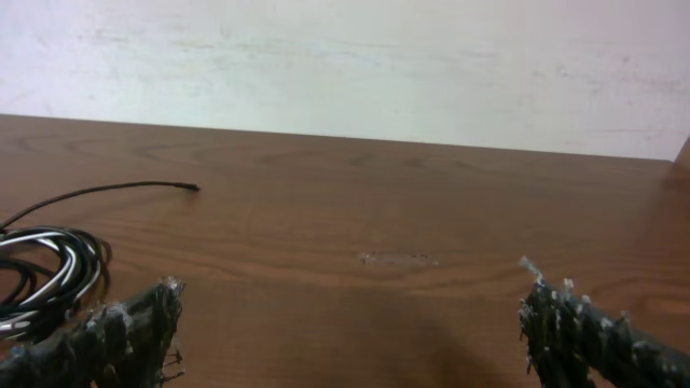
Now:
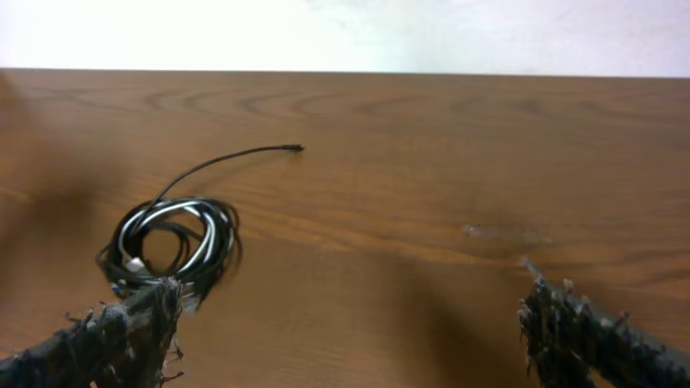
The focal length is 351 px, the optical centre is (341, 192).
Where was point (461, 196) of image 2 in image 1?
[357, 229]
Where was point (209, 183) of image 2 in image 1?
[79, 219]
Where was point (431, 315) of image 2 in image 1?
[328, 336]
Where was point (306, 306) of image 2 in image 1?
[184, 339]
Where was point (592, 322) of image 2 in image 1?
on the gripper
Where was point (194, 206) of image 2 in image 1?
[52, 238]
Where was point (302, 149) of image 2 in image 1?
[198, 189]
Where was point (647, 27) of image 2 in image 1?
[490, 110]
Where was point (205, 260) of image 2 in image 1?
[53, 297]
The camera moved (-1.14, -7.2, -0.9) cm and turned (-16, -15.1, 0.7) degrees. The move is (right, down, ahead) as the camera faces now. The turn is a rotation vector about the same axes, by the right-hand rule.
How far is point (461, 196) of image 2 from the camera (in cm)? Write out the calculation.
Match in image 1: (357, 229)
Lens distortion: small
Corrected for the turn = (357, 229) rotated by (16, 15.1, -0.7) degrees = (454, 128)
Shift in y = 128 - 196 = -68 px
Pixels from centre = 128 - 192 = -64 px
Depth = (focal length · move down - pixels from centre · move ahead) / shift = (351 · (-7.2) - (-64) · (-0.9)) / (-68) = (-2527.2 - 57.6) / (-68) = -2584.8 / (-68) = 38.0 cm
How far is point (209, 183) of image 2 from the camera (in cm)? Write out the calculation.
Match in image 1: (79, 219)
Lens distortion: small
Corrected for the turn = (79, 219) rotated by (16, 15.1, -0.7) degrees = (199, 125)
Shift in y = 125 - 183 = -58 px
Pixels from centre = 125 - 192 = -67 px
Depth = (focal length · move down - pixels from centre · move ahead) / shift = (351 · (-7.2) - (-67) · (-0.9)) / (-58) = (-2527.2 - 60.3) / (-58) = -2587.5 / (-58) = 44.6 cm
